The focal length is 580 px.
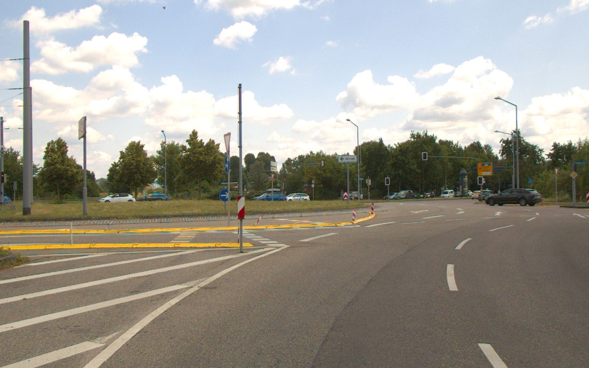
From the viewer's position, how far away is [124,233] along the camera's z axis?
18.1 metres

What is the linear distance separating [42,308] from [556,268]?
9077mm

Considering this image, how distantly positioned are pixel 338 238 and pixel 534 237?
6.01 m

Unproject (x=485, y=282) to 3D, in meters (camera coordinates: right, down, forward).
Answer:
(3.16, 1.55, 9.63)

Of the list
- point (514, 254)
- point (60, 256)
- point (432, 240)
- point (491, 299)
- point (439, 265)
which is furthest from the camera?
point (432, 240)

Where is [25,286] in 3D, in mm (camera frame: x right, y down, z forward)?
(-4108, 1490, 8709)

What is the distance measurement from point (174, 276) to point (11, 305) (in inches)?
115

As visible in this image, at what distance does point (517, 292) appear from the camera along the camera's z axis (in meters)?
8.76

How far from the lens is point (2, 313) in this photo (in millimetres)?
6837

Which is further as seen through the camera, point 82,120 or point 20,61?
point 20,61

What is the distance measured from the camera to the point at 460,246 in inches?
593

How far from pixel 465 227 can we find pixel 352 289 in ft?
43.7

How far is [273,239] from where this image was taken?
1607 centimetres

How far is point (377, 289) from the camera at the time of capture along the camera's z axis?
882cm

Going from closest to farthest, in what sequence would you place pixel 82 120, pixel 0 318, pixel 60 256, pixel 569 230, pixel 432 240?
pixel 0 318
pixel 60 256
pixel 432 240
pixel 569 230
pixel 82 120

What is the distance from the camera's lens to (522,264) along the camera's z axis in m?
11.7

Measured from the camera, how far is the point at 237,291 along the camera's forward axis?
8.39 meters

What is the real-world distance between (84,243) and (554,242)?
1281cm

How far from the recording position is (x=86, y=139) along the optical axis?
79.4 ft

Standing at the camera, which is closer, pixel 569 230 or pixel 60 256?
pixel 60 256

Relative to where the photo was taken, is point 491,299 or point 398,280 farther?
point 398,280

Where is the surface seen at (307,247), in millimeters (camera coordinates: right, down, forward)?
(320, 1517, 14380)

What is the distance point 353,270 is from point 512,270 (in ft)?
9.78
